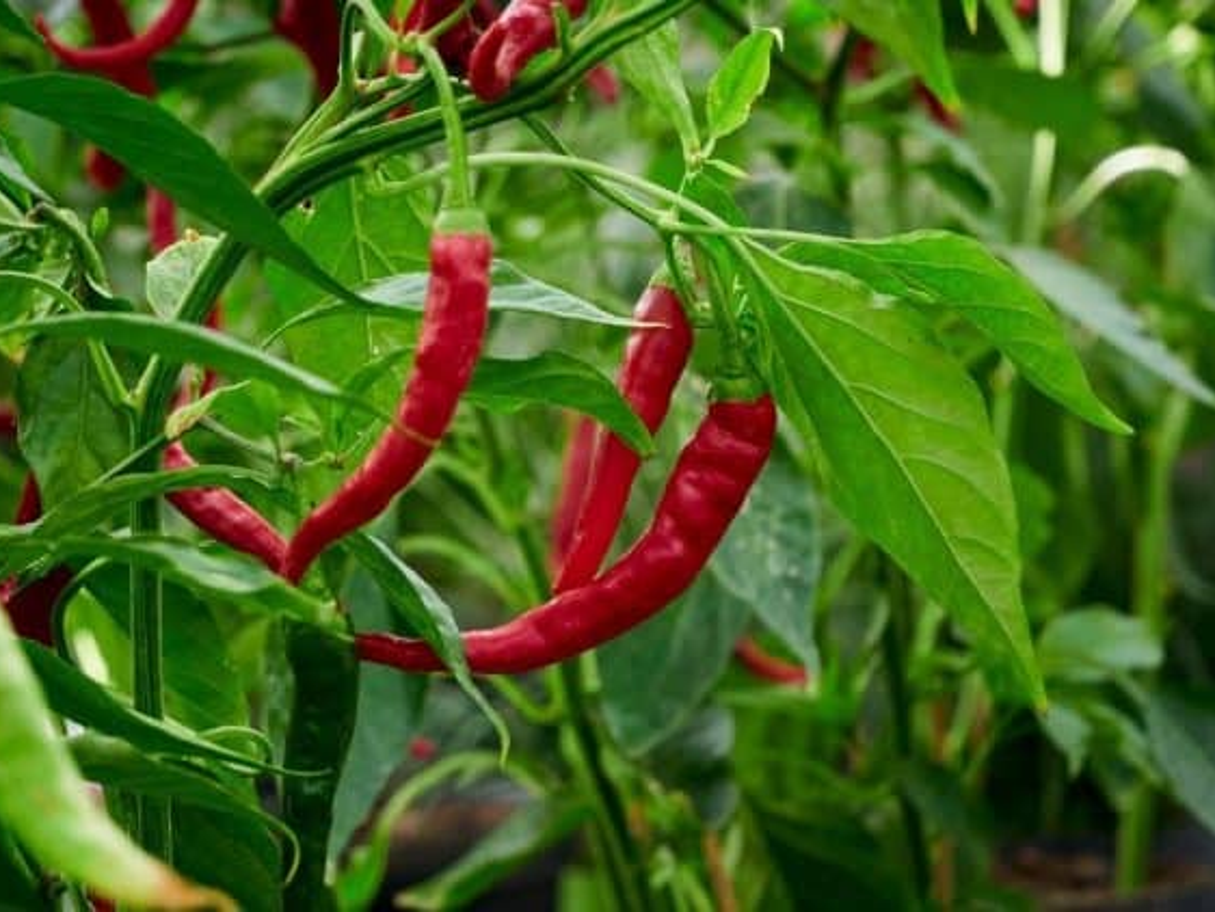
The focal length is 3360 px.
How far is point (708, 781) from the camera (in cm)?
121.4
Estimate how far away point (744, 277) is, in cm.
76.4
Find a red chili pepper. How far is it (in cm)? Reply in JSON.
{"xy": [638, 569], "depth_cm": 76.8}
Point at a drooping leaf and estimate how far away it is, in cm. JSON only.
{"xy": [904, 450], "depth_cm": 77.7}
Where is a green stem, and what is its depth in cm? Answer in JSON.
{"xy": [1153, 617], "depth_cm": 151.7}
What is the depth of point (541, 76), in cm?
74.0
